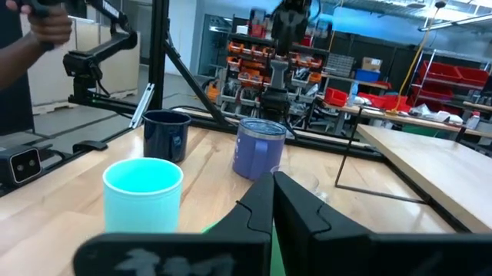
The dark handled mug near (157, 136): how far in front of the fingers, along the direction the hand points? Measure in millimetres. That'd be 357 mm.
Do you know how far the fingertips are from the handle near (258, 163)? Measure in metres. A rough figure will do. It measures 0.36 m.
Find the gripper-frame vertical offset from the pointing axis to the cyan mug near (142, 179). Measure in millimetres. For the arm to point straight at the cyan mug near (142, 179), its up/down shift in the gripper's frame is 107 mm down.
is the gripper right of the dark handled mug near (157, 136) Yes.
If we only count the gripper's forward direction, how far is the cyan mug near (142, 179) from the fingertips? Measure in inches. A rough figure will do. About 7 in, forward only.
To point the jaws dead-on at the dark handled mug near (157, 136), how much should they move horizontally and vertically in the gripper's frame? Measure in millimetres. The gripper should go 184 mm left and 110 mm down.
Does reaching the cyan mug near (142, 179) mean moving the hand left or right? Left, as far as I can tell.
